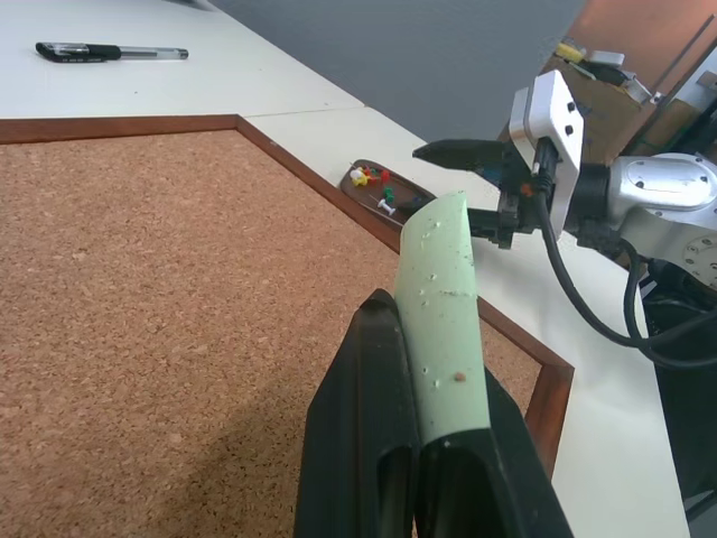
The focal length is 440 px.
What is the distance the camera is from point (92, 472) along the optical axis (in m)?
0.115

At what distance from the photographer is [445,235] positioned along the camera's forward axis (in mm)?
83

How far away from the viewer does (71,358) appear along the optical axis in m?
0.137

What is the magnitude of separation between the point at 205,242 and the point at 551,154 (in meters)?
0.203

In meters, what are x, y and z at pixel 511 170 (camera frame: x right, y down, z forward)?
(0.104, -0.069, 0.299)

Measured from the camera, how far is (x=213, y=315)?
0.175 metres

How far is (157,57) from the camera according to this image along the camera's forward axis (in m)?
0.392

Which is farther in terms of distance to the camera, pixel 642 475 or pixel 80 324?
pixel 642 475

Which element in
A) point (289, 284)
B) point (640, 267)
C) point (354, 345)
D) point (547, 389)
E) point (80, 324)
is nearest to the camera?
point (354, 345)

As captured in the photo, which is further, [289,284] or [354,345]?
[289,284]

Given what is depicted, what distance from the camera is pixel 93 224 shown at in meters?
0.185

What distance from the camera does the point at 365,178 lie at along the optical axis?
1.164ft

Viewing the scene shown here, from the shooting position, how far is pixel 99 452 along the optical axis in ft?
0.393

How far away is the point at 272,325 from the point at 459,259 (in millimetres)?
122

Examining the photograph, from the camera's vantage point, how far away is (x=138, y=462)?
0.401ft

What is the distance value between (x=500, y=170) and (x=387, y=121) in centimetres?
28.8

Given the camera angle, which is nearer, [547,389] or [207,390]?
[207,390]

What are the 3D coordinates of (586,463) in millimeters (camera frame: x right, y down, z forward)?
(125, 105, 241)

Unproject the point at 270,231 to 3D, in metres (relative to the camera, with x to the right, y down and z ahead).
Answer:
(-0.048, -0.022, 0.240)

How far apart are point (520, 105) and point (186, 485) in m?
0.255

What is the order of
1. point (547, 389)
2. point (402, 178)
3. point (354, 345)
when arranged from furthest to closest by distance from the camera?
1. point (402, 178)
2. point (547, 389)
3. point (354, 345)

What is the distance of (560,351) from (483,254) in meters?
0.103
